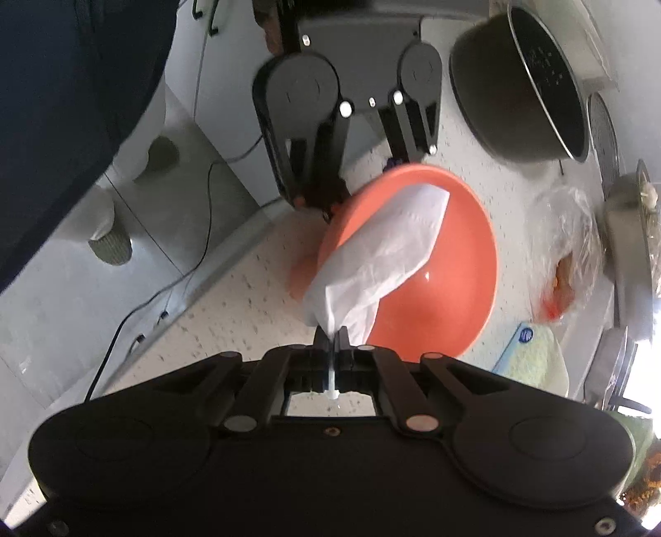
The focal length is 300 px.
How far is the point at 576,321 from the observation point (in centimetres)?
39.6

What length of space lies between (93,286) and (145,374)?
0.874 meters

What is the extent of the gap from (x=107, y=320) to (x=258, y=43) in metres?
0.928

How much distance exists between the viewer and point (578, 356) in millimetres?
356

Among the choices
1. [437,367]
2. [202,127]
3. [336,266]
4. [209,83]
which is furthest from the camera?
[202,127]

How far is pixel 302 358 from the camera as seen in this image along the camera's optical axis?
0.101 m

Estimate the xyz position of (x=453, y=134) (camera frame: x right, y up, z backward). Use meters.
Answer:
(0.135, 0.139, -0.303)

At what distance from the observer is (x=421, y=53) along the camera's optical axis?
15.9 cm

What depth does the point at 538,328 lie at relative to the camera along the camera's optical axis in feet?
1.156

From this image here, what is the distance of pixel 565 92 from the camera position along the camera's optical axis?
0.294 meters

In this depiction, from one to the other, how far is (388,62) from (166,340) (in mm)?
234

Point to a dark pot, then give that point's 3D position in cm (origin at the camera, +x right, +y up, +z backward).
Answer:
(519, 82), at (17.7, 16.6, -21.4)

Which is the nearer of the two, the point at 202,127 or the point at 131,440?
the point at 131,440

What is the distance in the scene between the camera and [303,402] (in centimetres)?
24.1

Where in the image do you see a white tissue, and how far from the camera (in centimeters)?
(385,253), 13.0 centimeters

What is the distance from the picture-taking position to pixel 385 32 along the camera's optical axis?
0.451 feet

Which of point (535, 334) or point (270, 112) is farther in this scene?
point (535, 334)

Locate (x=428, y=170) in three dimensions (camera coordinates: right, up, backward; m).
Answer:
(0.058, 0.053, -0.172)

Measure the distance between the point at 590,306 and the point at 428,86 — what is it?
488 millimetres
